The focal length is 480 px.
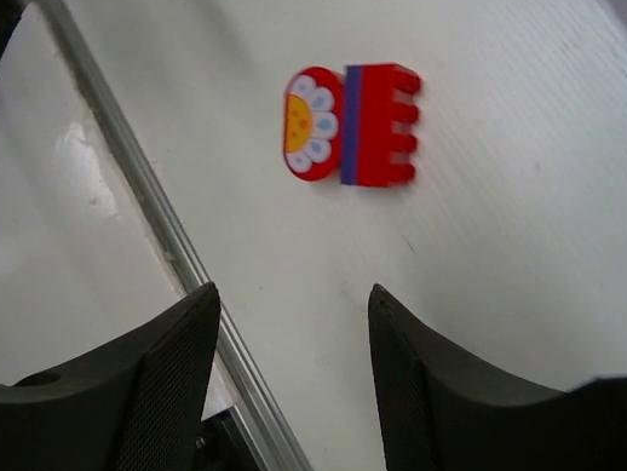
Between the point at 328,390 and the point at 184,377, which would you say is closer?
the point at 184,377

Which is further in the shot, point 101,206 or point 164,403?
point 101,206

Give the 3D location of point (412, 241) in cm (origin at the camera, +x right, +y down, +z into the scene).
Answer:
(5.8, 0.4, 28.0)

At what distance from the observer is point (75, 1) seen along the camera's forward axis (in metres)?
0.413

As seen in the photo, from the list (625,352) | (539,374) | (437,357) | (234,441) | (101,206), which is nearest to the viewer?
(437,357)

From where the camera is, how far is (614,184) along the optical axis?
223 millimetres

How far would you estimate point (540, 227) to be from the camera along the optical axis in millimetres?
243

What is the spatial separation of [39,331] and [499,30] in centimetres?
53.0

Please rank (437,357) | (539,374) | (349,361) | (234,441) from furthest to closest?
(234,441)
(349,361)
(539,374)
(437,357)

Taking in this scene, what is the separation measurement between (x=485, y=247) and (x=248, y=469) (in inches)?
10.21

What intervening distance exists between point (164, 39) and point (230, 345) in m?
0.242

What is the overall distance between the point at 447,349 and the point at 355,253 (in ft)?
0.681

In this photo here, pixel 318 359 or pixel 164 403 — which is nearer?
pixel 164 403

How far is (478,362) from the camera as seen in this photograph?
8.7 centimetres

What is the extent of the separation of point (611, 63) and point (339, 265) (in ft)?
0.593

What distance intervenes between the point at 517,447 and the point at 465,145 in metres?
0.229

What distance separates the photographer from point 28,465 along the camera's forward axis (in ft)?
0.180

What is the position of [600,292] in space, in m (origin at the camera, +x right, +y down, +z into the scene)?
(0.142, 0.028, 0.232)

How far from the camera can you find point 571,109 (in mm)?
228

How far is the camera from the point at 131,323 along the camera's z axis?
427mm

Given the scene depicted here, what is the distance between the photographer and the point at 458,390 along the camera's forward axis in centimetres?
6.9

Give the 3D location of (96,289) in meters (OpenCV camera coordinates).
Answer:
(-0.207, 0.052, 0.447)

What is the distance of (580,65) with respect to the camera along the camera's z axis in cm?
22.4
